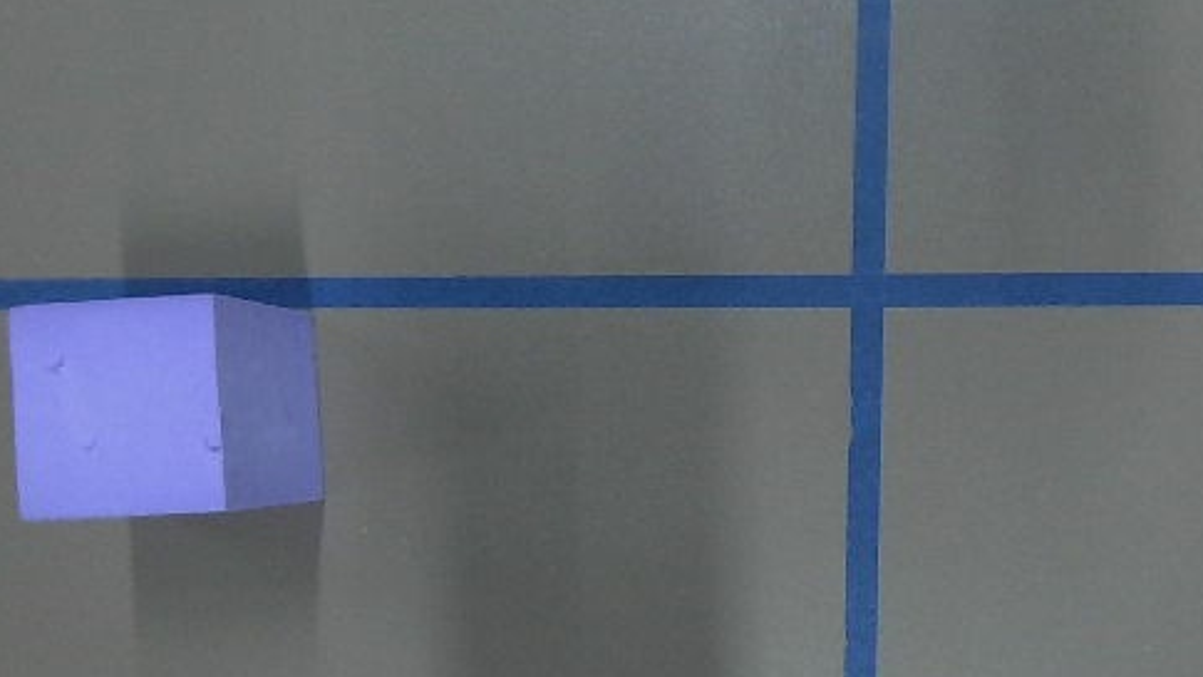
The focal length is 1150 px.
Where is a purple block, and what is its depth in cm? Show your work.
Pixel: (162, 402)
Edges: (160, 295), (171, 513)
Size in the image = √((171 - 160)² + (513 - 295)²) = 218 px
Actual size ≈ 6.0 cm
Distance = focal length × actual size / size in the image = 1150 × 6.0 / 218 = 31.7 cm
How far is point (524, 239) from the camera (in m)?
0.363
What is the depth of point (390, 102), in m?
0.367
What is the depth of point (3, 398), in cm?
38.3
